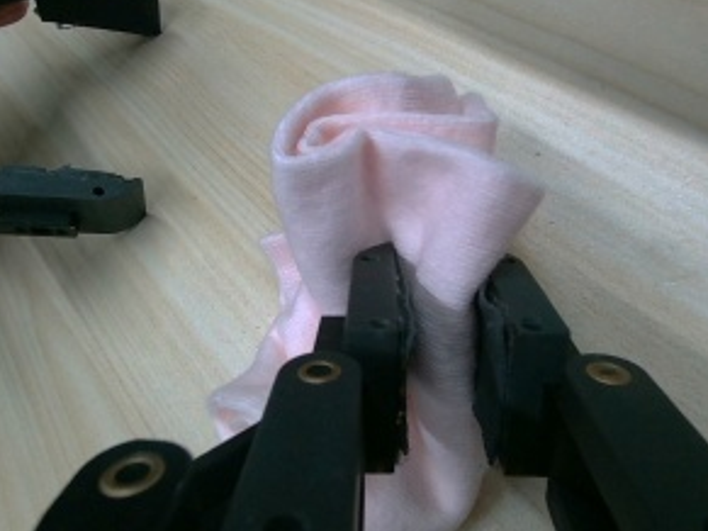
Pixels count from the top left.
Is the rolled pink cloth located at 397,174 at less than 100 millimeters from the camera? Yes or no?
yes
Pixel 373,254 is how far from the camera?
91 millimeters
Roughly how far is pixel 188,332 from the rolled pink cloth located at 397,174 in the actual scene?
95 millimeters
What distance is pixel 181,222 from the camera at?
170 millimeters
